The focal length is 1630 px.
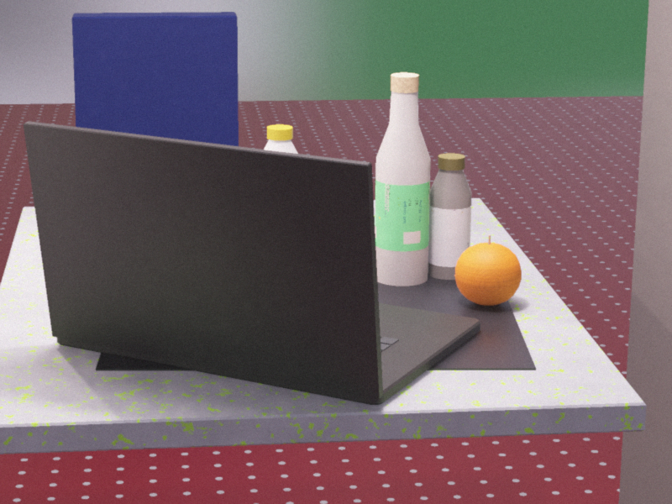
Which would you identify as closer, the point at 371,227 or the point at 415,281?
the point at 371,227

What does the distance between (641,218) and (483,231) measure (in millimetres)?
299

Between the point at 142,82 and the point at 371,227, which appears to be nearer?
the point at 371,227

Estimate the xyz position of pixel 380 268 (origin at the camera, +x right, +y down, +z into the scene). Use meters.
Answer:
(0.049, 0.018, 1.814)

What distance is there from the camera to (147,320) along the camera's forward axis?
5.059ft

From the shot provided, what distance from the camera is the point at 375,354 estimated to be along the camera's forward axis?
1434 mm

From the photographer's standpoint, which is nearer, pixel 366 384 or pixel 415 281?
pixel 366 384

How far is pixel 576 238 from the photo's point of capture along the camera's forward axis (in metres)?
4.425

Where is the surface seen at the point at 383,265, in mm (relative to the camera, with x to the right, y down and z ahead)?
(53, 14, 1809)

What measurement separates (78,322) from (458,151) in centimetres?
396.7

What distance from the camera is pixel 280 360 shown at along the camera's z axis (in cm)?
148.6

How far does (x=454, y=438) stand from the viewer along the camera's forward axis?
10.042 ft

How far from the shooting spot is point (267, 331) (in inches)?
58.27

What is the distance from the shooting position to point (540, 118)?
6.043m

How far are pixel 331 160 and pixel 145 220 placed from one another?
212mm

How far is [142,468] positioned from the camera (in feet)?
9.573

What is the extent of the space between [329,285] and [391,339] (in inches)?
7.18
